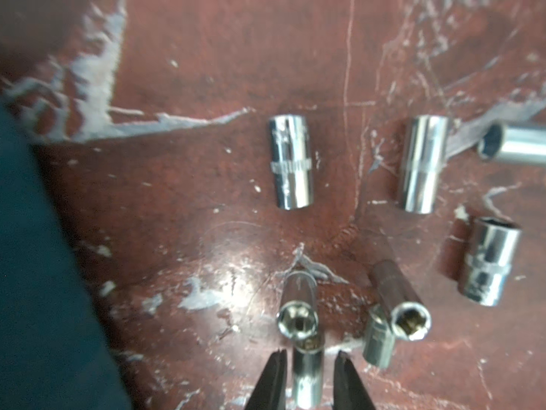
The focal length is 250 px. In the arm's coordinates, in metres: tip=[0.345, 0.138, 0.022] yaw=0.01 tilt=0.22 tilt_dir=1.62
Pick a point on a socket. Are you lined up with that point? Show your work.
Socket: at (305, 381)
Spot straight below the gripper: (309, 364)
Error right in the image ≈ -0.002 m
Error up in the image ≈ -0.007 m
Image right, in the arm's axes = (cos(yaw), sin(yaw)) = (cos(0.01), sin(0.01)) = (1.000, 0.010)
Image up, in the arm's axes = (-sin(yaw), cos(yaw)) = (-0.010, 1.000)
Move = error right × image right + error up × image up = -0.002 × (1.000, 0.010) + (-0.007) × (-0.010, 1.000) = (-0.002, -0.007) m
New position = tip + move = (0.345, 0.138) + (-0.002, -0.007) = (0.343, 0.131) m
Distance to move = √((-0.002)² + (-0.007)²) = 0.007 m
Lined up (within 0.02 m)? 0.007 < 0.02, so yes
